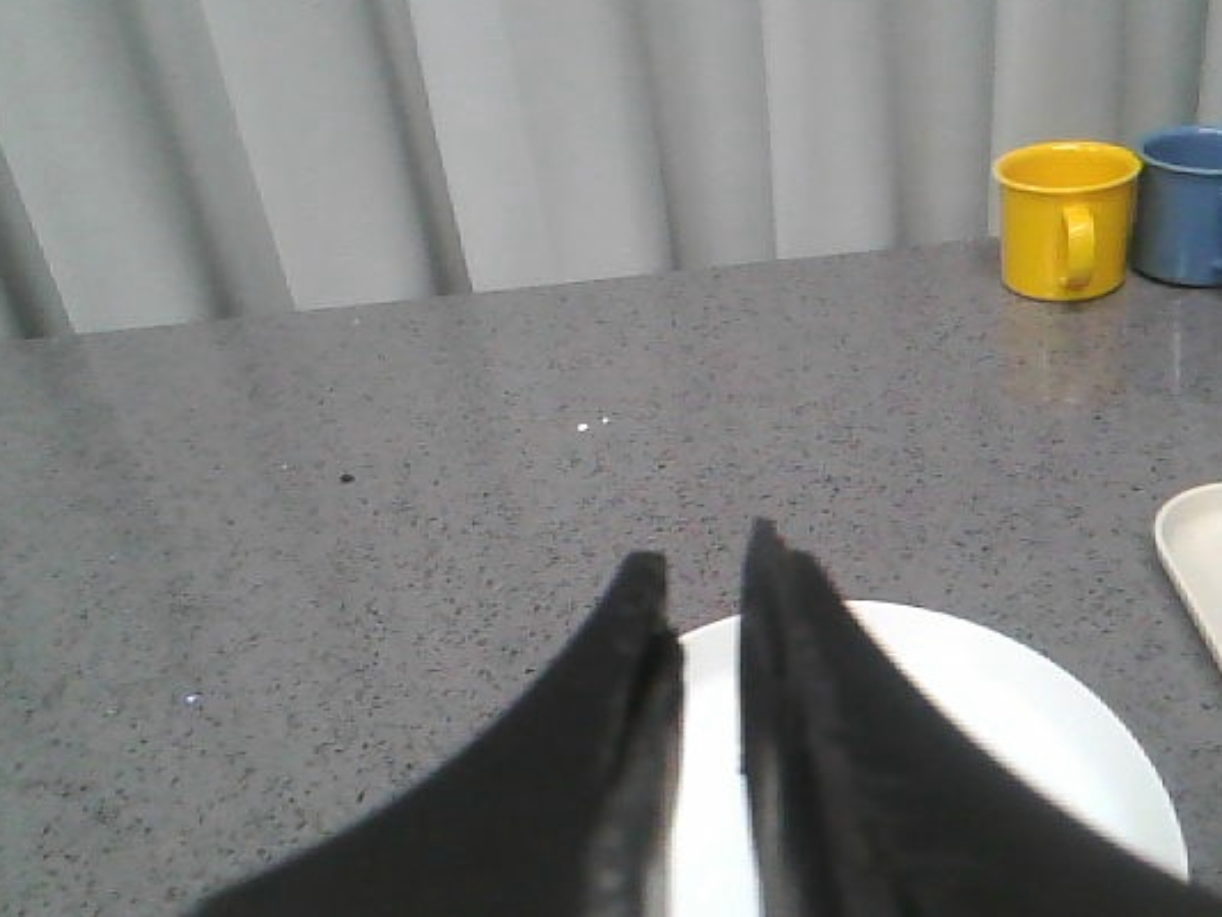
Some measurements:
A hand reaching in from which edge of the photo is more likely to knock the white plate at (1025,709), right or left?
right
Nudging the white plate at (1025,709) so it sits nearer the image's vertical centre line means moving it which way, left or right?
left
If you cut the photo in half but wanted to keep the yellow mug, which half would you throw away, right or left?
left
